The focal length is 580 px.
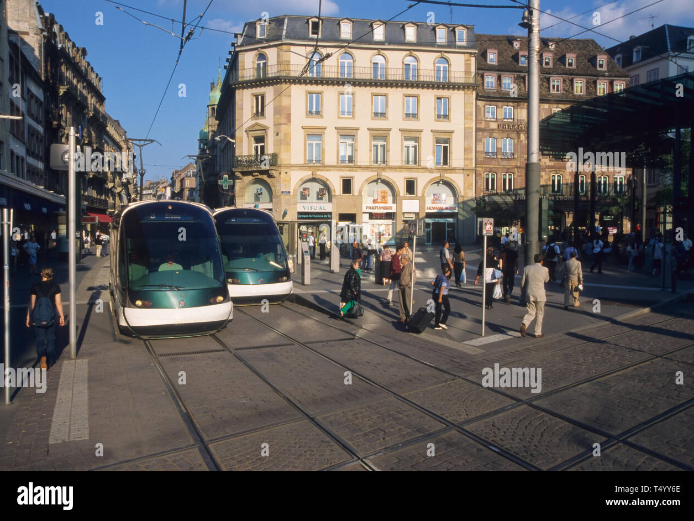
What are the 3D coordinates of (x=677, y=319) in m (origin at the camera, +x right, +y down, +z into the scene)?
(8.23, 1.48, 14.33)

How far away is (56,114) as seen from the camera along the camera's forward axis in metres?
49.4

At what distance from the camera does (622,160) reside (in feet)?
113

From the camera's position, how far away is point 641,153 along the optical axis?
33450mm

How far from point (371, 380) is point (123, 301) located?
214 inches

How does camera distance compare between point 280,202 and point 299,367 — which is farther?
point 280,202

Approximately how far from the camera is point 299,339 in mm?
12081

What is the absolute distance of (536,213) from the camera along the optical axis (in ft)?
50.2

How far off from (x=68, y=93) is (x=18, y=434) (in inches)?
2095

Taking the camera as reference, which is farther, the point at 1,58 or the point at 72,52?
the point at 72,52

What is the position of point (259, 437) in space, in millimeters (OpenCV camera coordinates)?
(-964, 1950, 6358)

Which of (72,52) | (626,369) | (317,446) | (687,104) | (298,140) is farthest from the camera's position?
(72,52)

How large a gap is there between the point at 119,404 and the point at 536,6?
1318cm

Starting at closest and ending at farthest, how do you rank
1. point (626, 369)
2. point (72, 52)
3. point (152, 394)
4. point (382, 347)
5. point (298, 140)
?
point (152, 394), point (626, 369), point (382, 347), point (298, 140), point (72, 52)

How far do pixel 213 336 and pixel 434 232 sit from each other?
125 ft

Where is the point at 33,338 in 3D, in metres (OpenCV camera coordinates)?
(-6.51, 1.61, 12.01)

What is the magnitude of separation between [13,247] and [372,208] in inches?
1076

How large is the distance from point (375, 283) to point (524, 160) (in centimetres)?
3323

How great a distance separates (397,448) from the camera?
603 cm

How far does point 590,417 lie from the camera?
7054 mm

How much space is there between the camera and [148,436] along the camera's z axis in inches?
252

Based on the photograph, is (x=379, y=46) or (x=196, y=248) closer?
(x=196, y=248)

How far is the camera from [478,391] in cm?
825
